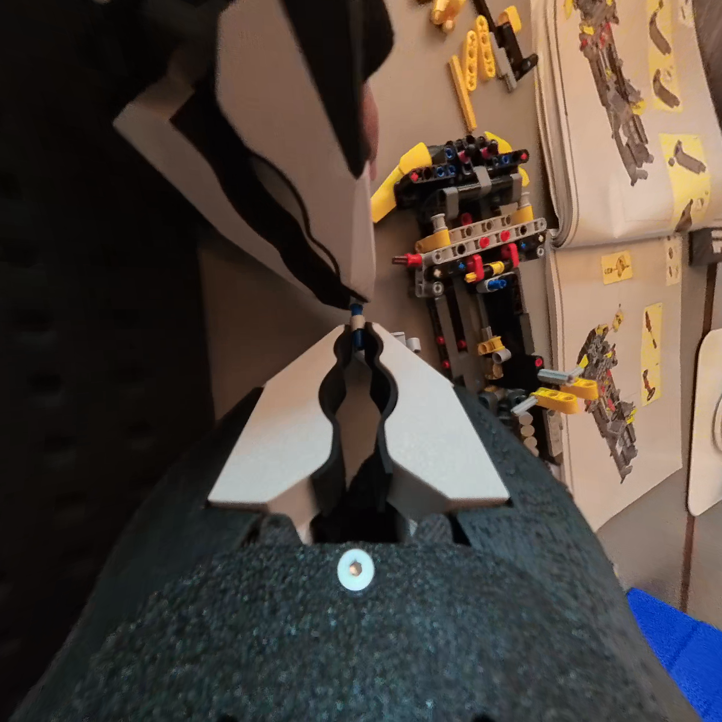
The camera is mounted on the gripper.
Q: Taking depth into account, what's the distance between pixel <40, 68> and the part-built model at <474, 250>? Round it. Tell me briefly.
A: I get 18 cm.
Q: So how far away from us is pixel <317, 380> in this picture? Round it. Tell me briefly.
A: About 10 cm.
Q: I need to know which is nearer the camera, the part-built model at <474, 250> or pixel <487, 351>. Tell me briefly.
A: the part-built model at <474, 250>
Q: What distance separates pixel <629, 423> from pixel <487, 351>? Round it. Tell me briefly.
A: Roughly 21 cm.
